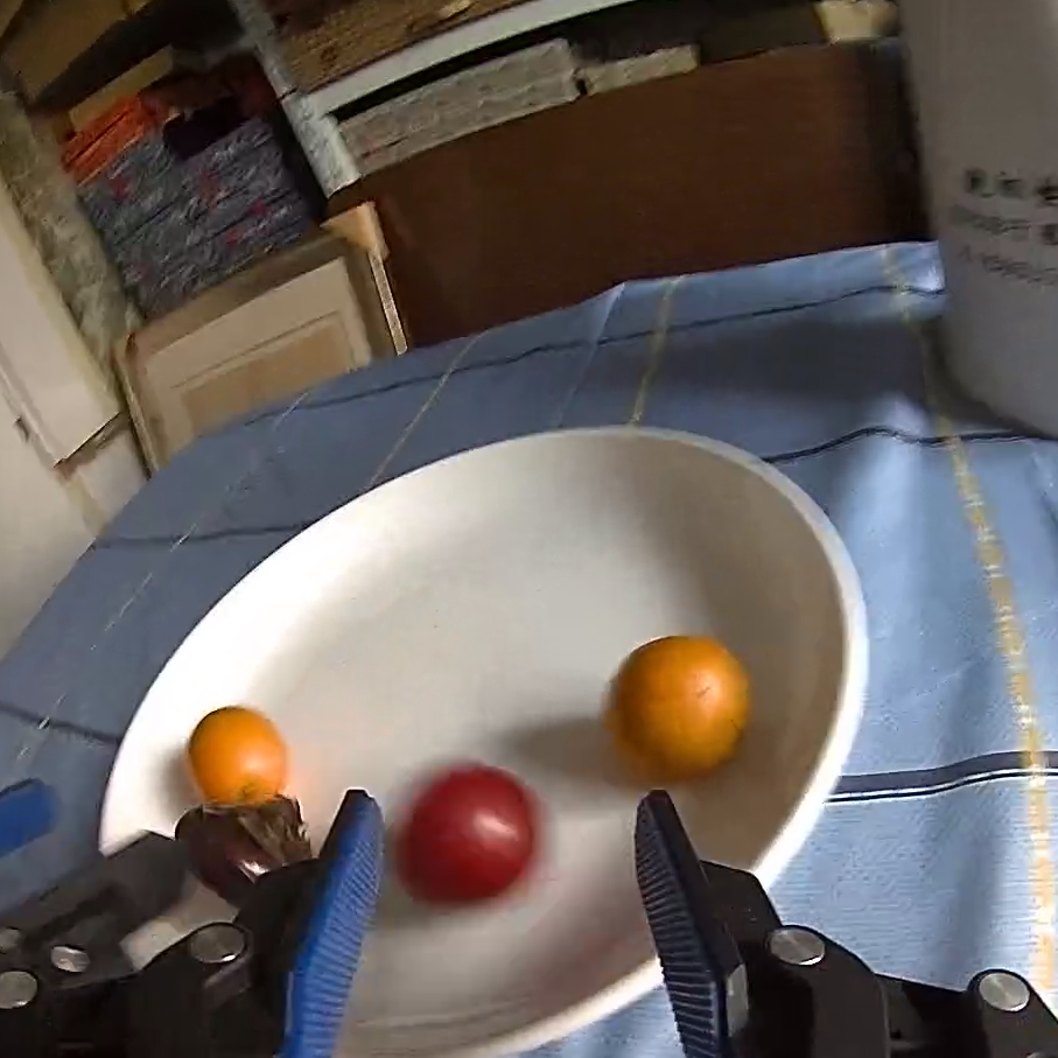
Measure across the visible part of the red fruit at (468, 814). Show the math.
Actual span ~ 3.4 cm
Edges: (468, 765), (468, 901)
Span in pixels = 901 - 765 = 136 px
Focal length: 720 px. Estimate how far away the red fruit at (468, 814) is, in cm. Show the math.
Distance from the camera = focal length * actual span / span in pixels = 720 * 3.4 / 136 = 18.0 cm
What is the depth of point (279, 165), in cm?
105.5
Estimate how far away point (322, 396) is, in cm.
57.3
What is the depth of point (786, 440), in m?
0.298
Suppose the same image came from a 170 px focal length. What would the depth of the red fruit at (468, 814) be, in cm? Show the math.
Distance from the camera = focal length * actual span / span in pixels = 170 * 3.4 / 136 = 4.2 cm
